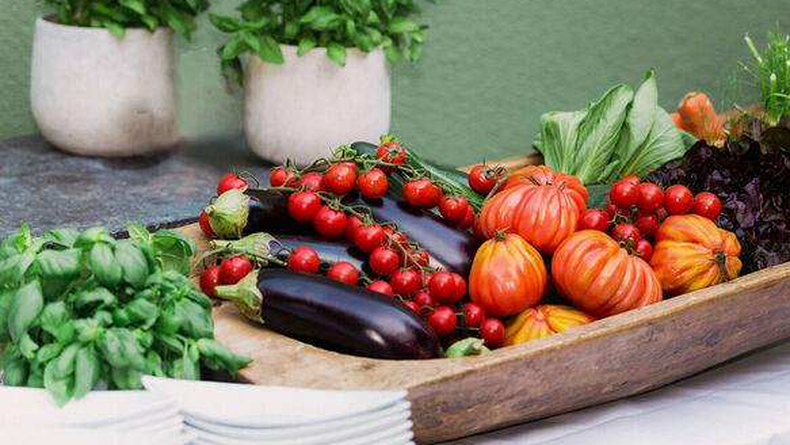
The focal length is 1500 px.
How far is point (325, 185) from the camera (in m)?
1.393
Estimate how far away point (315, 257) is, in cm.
130.0
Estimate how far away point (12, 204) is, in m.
1.646
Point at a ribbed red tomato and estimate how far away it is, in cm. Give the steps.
Location: (534, 208)
Edges: (474, 221), (587, 196)
Span in the image = √((587 - 474)² + (221 - 196)²) = 116 px
Physical span ≈ 10.5 cm
Depth = focal length · physical span / span in the image = 1500 · 10.5 / 116 = 135.8 cm
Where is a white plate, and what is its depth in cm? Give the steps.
Location: (267, 402)
Edges: (142, 383), (400, 399)
Span in the image = √((400 - 142)² + (399 - 383)²) = 258 px
Physical span ≈ 18.7 cm
Depth = focal length · physical span / span in the image = 1500 · 18.7 / 258 = 108.7 cm
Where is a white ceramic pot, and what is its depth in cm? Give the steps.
Location: (103, 88)
Edges: (31, 64), (175, 113)
Span in the image = √((175 - 31)² + (113 - 64)²) = 152 px
Physical span ≈ 17.7 cm
Depth = focal length · physical span / span in the image = 1500 · 17.7 / 152 = 174.7 cm
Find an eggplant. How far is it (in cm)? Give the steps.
Location: (334, 315)
Edges: (217, 288), (439, 345)
Span in the image = √((439 - 217)² + (345 - 288)²) = 229 px
Physical span ≈ 18.4 cm
Depth = focal length · physical span / span in the image = 1500 · 18.4 / 229 = 120.5 cm
